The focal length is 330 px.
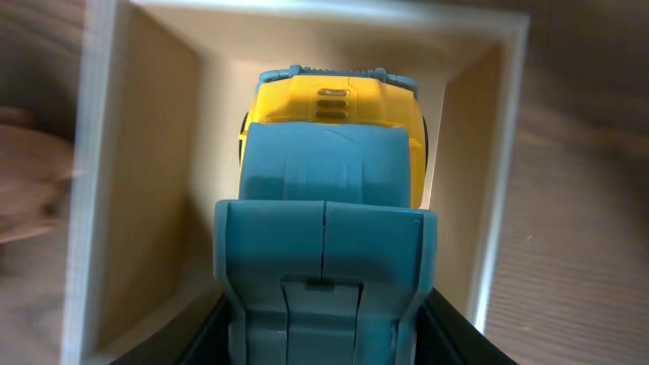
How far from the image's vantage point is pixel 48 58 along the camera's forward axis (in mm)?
258

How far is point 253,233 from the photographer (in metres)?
0.067

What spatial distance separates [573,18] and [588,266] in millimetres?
175

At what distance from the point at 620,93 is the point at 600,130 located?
28mm

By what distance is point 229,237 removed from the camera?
0.068m

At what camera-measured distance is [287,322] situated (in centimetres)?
7.6

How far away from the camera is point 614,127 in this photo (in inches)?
8.97

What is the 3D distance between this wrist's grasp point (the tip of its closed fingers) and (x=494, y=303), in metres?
0.200

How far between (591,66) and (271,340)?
0.277 m

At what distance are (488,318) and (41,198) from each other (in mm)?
330

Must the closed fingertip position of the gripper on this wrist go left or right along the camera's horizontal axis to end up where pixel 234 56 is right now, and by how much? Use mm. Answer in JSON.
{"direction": "left", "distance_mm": 63}

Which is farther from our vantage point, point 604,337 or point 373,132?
point 604,337

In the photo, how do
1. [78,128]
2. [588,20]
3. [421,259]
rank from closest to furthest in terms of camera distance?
[421,259]
[588,20]
[78,128]

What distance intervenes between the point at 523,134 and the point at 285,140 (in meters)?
0.219

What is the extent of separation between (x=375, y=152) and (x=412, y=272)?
28 millimetres

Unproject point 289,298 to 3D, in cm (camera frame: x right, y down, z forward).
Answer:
(-0.7, 2.6, 7.3)

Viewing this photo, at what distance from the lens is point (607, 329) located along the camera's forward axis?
0.234 meters

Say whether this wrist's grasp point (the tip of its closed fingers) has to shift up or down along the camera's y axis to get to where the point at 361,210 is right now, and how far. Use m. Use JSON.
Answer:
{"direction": "up", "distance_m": 0.029}

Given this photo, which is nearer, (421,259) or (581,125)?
(421,259)

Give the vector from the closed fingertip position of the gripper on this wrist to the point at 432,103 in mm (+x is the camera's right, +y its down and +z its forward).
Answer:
(79, -90, 139)

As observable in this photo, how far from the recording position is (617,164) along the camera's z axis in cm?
22.9

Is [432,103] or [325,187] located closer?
[325,187]

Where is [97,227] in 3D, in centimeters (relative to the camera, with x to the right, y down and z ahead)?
(-11.2, 2.3, 16.3)

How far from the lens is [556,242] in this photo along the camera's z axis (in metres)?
0.234

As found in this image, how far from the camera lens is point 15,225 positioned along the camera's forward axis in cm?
22.0

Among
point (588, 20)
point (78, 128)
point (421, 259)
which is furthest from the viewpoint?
point (78, 128)

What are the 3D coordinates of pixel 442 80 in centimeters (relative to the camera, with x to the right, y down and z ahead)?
(8.5, -7.1, 23.1)
